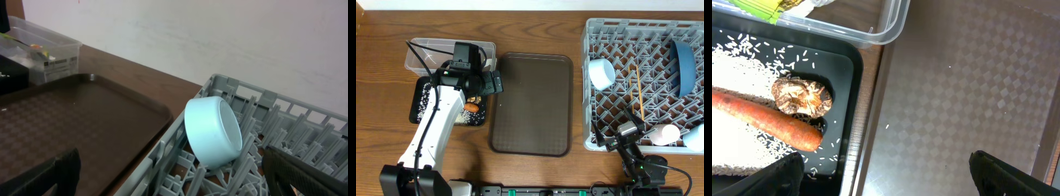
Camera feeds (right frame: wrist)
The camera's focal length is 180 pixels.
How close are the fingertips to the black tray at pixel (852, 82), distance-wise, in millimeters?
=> 146
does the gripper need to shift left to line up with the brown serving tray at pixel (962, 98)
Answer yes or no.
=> No.
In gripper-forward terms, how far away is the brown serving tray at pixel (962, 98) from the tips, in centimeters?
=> 15.6
